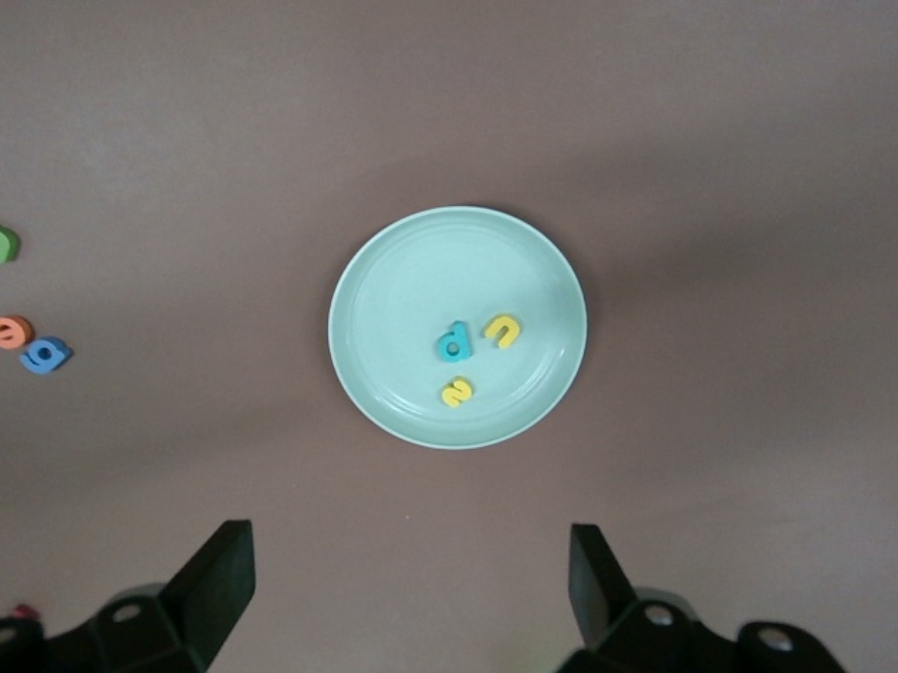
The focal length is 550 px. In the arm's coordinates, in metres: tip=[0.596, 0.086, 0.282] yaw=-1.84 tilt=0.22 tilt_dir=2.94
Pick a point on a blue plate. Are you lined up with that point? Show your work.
Blue plate: at (444, 267)
Where the gripper would land: (428, 297)
Error right in the image ≈ 0.013 m
Error up in the image ≈ 0.023 m
Image right, in the arm's axes = (cos(yaw), sin(yaw)) = (cos(-1.84), sin(-1.84)) = (-0.266, -0.964)
Image up, in the arm's axes = (-sin(yaw), cos(yaw)) = (0.964, -0.266)
Move = error right · image right + error up · image up = 0.013 · (-0.266, -0.964) + 0.023 · (0.964, -0.266) = (0.019, -0.019) m
Goal = tip + move = (0.596, 0.086) + (0.019, -0.019) = (0.615, 0.067) m
Length of the move = √(0.019² + (-0.019)²) = 0.027 m
Lined up (within 0.02 m)? 0.027 ≥ 0.02, so no
